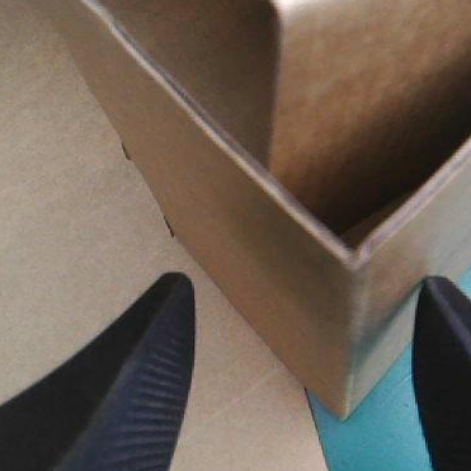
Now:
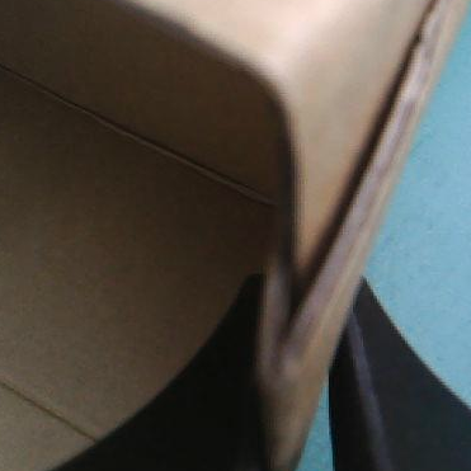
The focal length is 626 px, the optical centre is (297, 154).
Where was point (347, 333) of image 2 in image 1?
on the gripper
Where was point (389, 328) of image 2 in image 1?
on the gripper
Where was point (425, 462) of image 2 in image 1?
on the gripper
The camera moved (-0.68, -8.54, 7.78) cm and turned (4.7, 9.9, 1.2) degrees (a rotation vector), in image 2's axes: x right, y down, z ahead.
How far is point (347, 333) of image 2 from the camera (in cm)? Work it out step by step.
In image 1: it moves with the camera, so can't triangulate
Depth: about 9.7 cm
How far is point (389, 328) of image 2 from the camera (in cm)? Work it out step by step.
In image 1: it moves with the camera, so can't triangulate
Depth: about 9.8 cm
